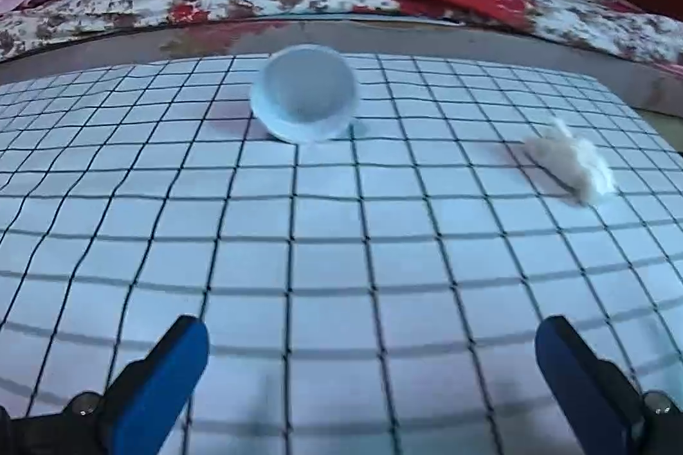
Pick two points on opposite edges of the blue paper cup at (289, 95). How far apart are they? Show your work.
Physical span ≈ 8.7 cm
Endpoints: (249, 95), (359, 95)
Apparent span = 359 - 249 = 110 px
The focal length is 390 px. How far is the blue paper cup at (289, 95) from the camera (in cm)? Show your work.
Distance from the camera = focal length * physical span / apparent span = 390 * 8.7 / 110 = 30.8 cm
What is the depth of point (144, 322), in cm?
17.4
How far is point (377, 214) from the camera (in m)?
0.255
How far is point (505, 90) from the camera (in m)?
0.433
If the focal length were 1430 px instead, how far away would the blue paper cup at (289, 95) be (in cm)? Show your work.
Distance from the camera = focal length * physical span / apparent span = 1430 * 8.7 / 110 = 113.1 cm
